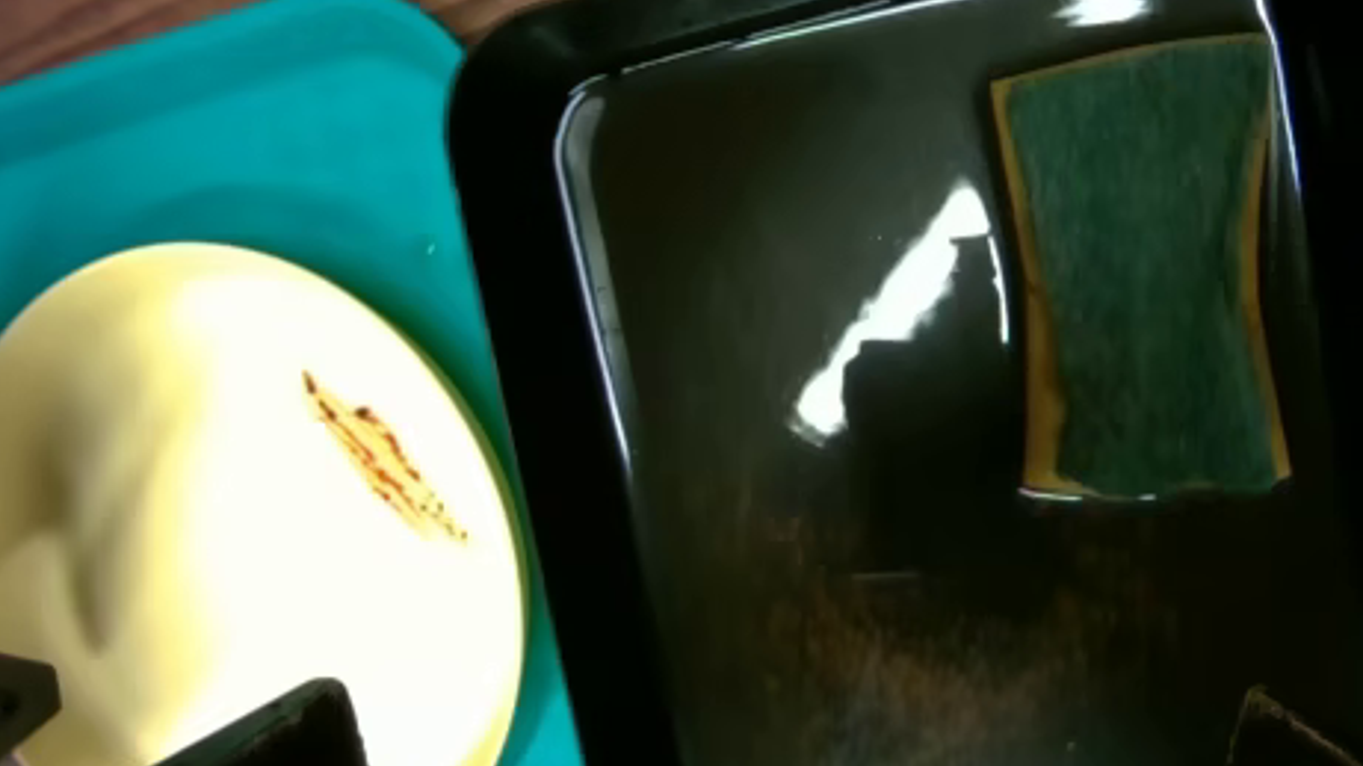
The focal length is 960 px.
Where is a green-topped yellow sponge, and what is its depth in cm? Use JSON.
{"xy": [1139, 270], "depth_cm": 19.7}
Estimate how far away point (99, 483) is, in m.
0.29
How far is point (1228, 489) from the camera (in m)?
0.20
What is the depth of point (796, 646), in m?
0.24
